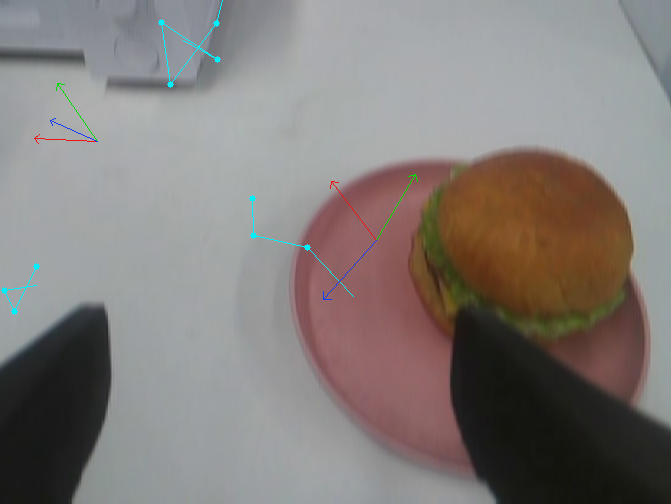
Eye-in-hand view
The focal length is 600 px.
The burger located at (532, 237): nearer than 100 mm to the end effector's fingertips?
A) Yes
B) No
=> B) No
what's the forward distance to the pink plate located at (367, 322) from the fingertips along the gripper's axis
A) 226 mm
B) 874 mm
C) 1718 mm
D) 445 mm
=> A) 226 mm
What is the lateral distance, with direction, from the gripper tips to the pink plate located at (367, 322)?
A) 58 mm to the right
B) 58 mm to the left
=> A) 58 mm to the right
